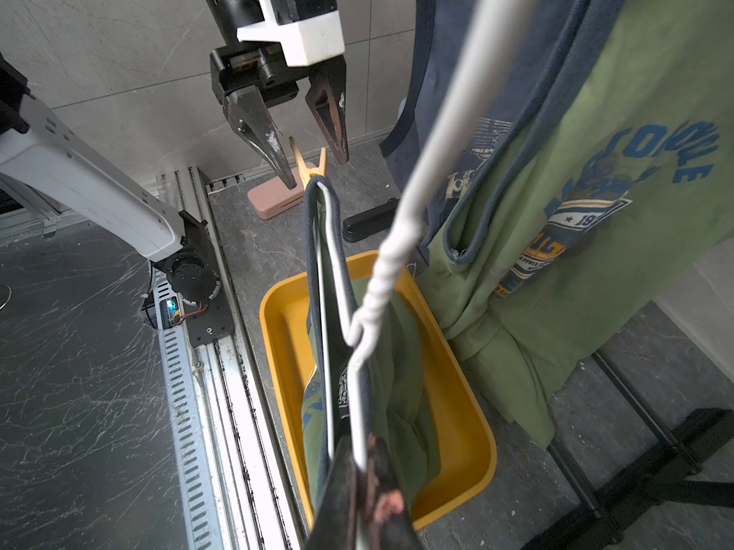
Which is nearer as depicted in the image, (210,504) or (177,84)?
(210,504)

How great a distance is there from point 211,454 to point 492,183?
19.25 inches

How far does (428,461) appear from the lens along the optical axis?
0.417 metres

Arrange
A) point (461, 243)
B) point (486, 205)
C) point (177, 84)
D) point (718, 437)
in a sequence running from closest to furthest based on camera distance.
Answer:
point (486, 205)
point (461, 243)
point (718, 437)
point (177, 84)

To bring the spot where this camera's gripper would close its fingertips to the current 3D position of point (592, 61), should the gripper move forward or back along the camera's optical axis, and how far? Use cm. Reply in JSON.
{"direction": "forward", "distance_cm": 7.6}

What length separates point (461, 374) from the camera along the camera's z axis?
436 millimetres

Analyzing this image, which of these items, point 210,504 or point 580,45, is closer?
point 580,45

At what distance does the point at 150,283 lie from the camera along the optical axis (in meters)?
0.567

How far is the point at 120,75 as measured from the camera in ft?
1.761

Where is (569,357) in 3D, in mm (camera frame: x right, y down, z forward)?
(328, 125, 497)

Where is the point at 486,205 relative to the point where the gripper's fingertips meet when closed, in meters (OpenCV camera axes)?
(0.103, -0.108, 0.175)

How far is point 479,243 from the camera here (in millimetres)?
278

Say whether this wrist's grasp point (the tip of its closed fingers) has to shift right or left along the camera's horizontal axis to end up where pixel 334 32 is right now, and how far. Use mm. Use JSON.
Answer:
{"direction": "left", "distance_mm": 20}

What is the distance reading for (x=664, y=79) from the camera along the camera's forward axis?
19.8cm

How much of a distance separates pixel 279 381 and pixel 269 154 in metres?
0.293

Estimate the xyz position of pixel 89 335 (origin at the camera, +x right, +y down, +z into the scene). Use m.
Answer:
(-0.466, 0.095, 0.518)

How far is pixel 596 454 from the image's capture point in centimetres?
45.7

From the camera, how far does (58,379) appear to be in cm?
48.2

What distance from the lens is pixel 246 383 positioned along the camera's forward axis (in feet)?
1.629

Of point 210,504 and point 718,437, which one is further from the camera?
point 718,437

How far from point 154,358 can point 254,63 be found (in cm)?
46.3

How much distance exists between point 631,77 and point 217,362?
0.571 meters

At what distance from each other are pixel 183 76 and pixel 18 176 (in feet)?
1.294

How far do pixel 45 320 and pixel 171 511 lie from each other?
38.5 centimetres

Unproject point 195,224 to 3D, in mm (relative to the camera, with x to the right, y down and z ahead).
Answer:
(-260, -71, 468)

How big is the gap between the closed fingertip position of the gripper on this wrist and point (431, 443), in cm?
39.2

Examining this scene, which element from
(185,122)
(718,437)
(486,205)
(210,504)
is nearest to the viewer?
(486,205)
